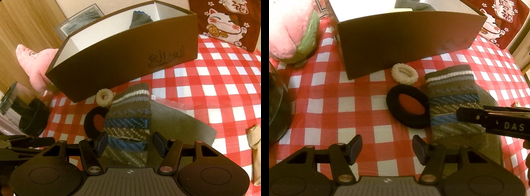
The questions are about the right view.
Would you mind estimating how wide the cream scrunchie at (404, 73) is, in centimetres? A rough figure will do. roughly 5 centimetres
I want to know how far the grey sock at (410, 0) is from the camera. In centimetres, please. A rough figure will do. roughly 34 centimetres
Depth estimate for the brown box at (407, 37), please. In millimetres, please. roughly 214 millimetres
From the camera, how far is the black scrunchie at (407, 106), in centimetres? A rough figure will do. roughly 23 centimetres
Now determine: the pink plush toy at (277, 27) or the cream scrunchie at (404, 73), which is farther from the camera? the cream scrunchie
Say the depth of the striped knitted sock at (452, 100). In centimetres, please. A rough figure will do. roughly 20 centimetres
